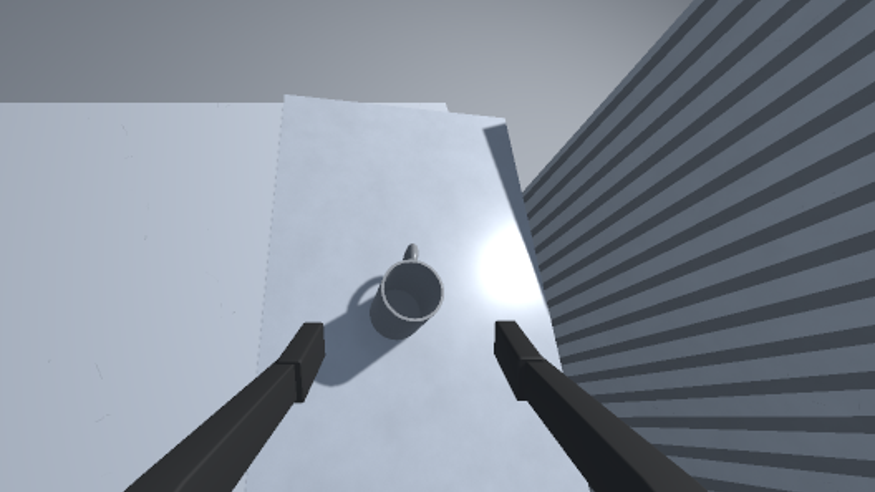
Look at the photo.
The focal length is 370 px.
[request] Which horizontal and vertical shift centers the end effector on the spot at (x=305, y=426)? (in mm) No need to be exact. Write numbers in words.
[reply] One hundred ten millimetres to the left / two hundred three millimetres down
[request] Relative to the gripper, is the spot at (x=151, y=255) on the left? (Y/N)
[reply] Y
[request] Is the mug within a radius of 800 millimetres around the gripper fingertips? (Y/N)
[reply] Y
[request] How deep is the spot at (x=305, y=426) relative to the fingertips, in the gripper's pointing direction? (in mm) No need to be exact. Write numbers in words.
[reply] Two hundred nineteen millimetres
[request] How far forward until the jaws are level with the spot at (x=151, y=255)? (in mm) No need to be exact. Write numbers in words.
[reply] Two hundred ninety-two millimetres
